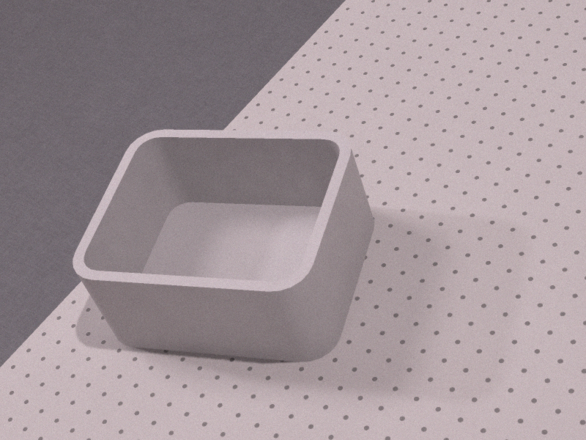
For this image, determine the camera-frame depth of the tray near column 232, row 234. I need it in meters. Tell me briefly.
0.490 metres from the camera.
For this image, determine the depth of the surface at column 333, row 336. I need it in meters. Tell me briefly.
0.437 metres from the camera.
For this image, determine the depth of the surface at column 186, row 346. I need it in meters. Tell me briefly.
0.455 metres from the camera.
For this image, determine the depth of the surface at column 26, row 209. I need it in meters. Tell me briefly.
1.678 metres from the camera.
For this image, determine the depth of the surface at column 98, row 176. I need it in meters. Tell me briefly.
1.685 metres from the camera.
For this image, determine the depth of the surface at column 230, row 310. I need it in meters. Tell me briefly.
0.426 metres from the camera.
